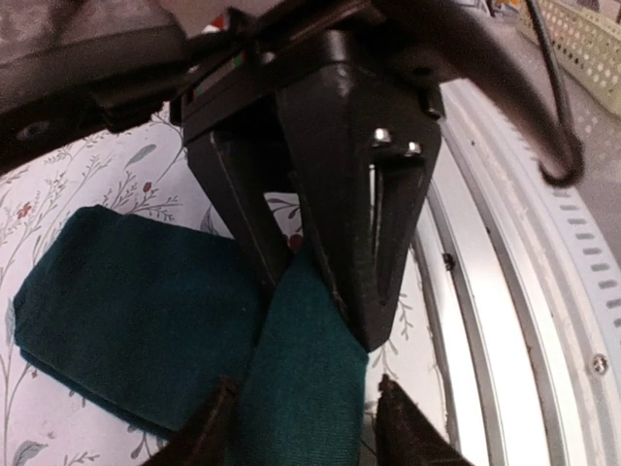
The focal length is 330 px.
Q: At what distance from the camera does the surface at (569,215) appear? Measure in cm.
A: It's about 15.6 centimeters away.
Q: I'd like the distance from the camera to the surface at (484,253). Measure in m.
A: It's about 0.143 meters away.
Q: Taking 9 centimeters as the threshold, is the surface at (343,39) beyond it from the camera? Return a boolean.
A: false
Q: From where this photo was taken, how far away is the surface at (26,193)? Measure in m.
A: 0.177 meters.
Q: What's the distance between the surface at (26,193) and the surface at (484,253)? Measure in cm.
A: The distance is about 28.9 centimeters.
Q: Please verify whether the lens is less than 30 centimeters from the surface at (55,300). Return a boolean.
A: true
